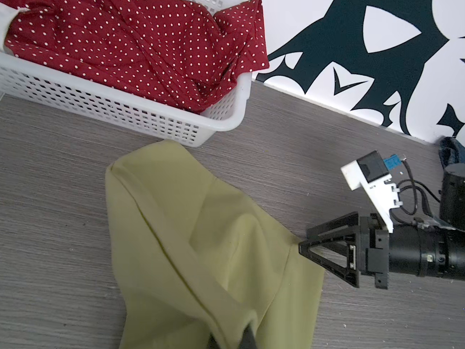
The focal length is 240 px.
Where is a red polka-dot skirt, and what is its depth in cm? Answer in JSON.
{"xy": [142, 43], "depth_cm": 36.5}
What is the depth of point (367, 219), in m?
0.283
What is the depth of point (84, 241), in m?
0.288
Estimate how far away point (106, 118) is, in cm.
34.3
